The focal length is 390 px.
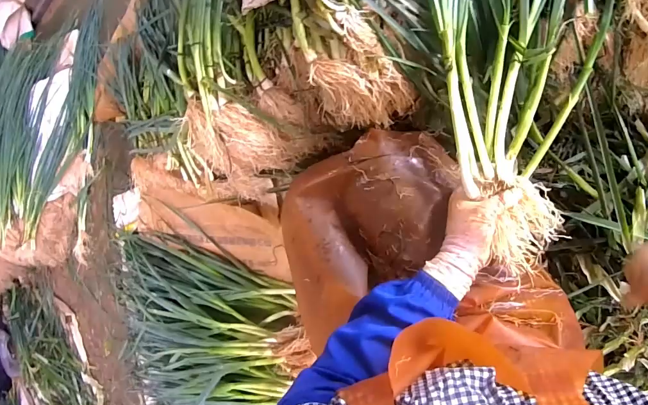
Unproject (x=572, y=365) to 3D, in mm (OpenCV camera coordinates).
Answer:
(211, 152, 278)

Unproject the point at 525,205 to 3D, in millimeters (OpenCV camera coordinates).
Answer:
(240, 5, 428)

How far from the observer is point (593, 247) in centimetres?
57.0

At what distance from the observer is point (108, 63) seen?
54.41 inches

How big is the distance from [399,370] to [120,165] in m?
1.397

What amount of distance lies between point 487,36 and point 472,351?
411 millimetres

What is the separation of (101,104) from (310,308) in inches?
51.23

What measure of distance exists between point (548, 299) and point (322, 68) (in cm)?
43.8

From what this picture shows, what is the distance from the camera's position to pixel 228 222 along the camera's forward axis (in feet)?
3.345

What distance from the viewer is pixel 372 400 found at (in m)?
0.290

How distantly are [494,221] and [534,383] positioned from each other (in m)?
0.203

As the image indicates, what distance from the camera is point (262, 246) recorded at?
98.0 centimetres

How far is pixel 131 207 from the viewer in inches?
49.92

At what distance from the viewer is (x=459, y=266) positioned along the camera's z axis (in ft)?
1.398

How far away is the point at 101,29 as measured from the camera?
4.841 ft

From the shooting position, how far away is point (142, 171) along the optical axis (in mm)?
1014

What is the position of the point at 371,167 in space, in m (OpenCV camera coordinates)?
(0.062, -0.046, 0.515)
